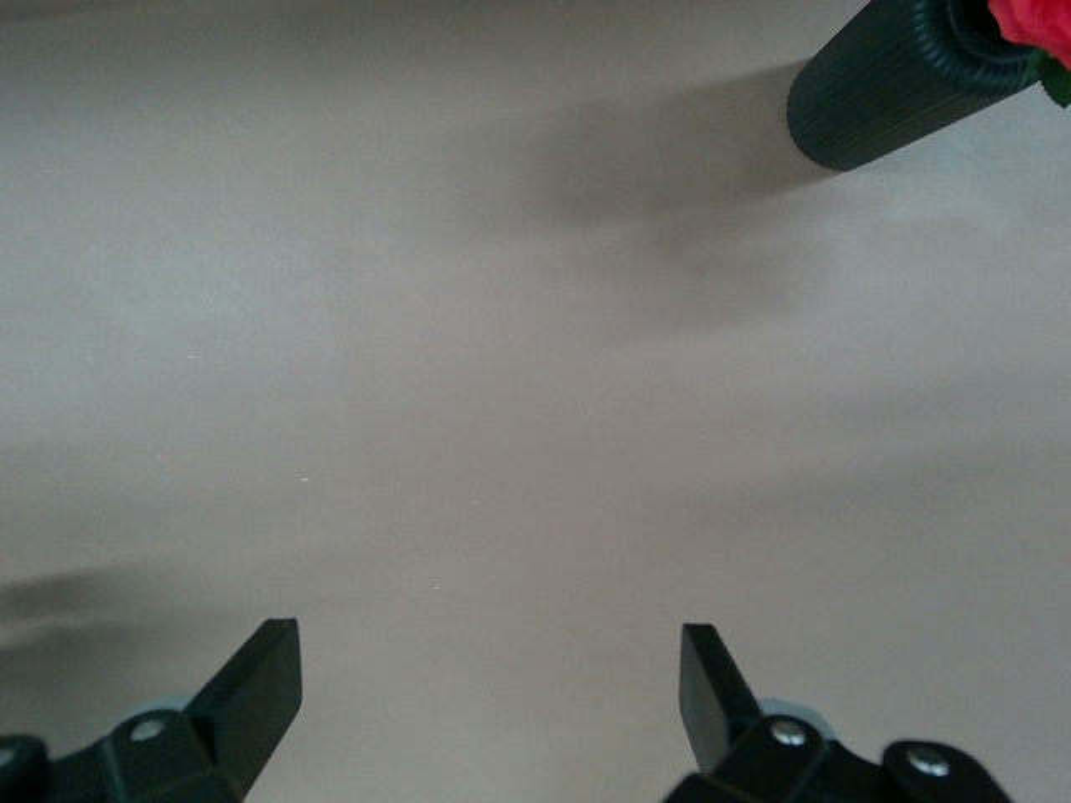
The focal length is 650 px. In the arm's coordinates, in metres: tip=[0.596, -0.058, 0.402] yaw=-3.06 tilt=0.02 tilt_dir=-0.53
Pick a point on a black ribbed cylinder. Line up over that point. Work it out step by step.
Black ribbed cylinder: at (886, 84)
Going straight down, the gripper lands at: (530, 424)
Offset right in the image: about 0.224 m
Offset up in the image: about 0.228 m
Image right, in the arm's axes = (cos(yaw), sin(yaw)) = (cos(-3.06), sin(-3.06)) = (-0.997, -0.082)
Image up, in the arm's axes = (-sin(yaw), cos(yaw)) = (0.082, -0.997)
Move = offset right * image right + offset up * image up = 0.224 * (-0.997, -0.082) + 0.228 * (0.082, -0.997) = (-0.205, -0.246) m
Target = tip + move = (0.596, -0.058) + (-0.205, -0.246) = (0.391, -0.304) m
Distance to move = sqrt((-0.205)^2 + (-0.246)^2) = 0.320 m
Lined up to begin with (within 0.02 m)? 0.320 >= 0.02, so no
